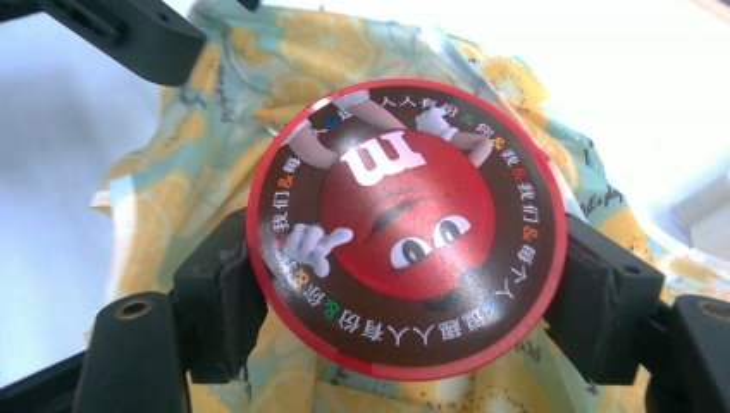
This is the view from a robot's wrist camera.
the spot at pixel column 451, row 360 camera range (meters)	0.068
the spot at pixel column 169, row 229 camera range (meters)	0.163
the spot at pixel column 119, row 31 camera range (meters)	0.099
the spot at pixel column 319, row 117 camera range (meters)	0.085
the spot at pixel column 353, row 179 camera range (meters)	0.080
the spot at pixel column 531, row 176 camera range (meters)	0.080
